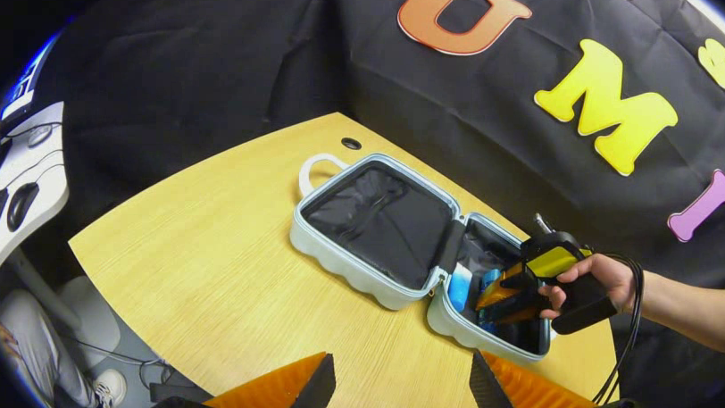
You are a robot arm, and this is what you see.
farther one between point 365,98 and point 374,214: Point 365,98.
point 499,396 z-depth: 79 millimetres.
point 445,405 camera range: 259 millimetres.
